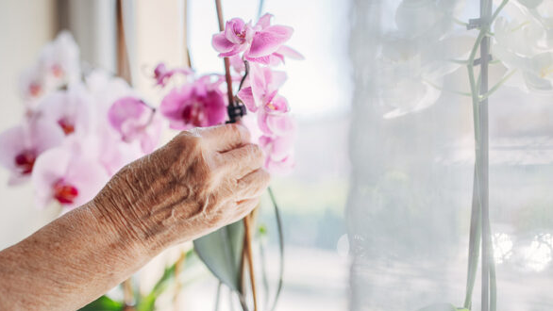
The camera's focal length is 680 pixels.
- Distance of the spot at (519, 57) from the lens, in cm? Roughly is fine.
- approx. 49 cm
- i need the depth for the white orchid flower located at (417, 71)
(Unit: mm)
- approx. 501 mm
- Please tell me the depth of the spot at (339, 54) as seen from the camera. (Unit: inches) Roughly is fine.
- approx. 20 in
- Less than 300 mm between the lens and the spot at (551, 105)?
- no
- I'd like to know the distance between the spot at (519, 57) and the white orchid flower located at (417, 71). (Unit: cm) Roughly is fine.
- approx. 7 cm
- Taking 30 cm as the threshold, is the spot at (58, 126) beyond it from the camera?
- yes
